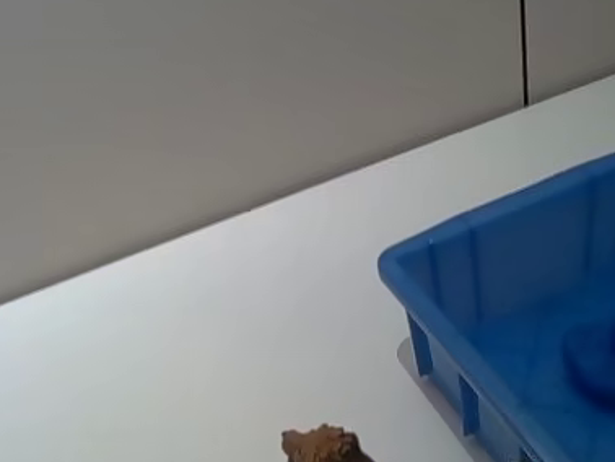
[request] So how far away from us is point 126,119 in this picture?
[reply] about 462 millimeters
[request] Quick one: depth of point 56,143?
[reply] about 452 millimeters
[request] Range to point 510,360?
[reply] about 317 millimeters
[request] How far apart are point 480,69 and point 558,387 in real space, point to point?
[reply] about 322 millimeters
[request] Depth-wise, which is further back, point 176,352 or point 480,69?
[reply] point 480,69
